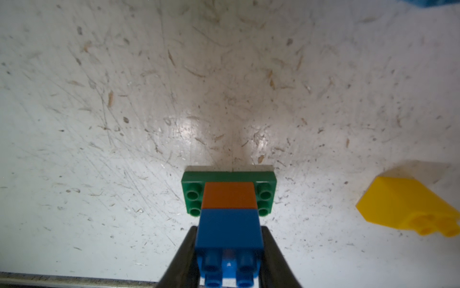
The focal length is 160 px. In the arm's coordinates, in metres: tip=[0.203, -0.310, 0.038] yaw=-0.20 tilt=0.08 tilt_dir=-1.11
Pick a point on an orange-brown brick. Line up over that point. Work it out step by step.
Orange-brown brick: pixel (224, 195)
Spot straight below the gripper: (229, 234)
Offset right in the picture ≈ -0.002 m
Offset up in the picture ≈ 0.021 m
Picture right, in the arm's axes = (cos(yaw), sin(yaw)) = (cos(-0.20), sin(-0.20)) = (0.980, -0.199)
Picture up, in the arm's axes = (-sin(yaw), cos(yaw)) = (0.199, 0.980)
Move = offset right × picture right + offset up × picture up = -0.002 × (0.980, -0.199) + 0.021 × (0.199, 0.980) = (0.002, 0.021) m
Goal = tip + move = (0.203, -0.310) + (0.002, 0.021) = (0.205, -0.289) m
Length of the move = √(0.002² + 0.021²) = 0.021 m
Already lined up (within 0.02 m)? 0.021 ≥ 0.02, so no
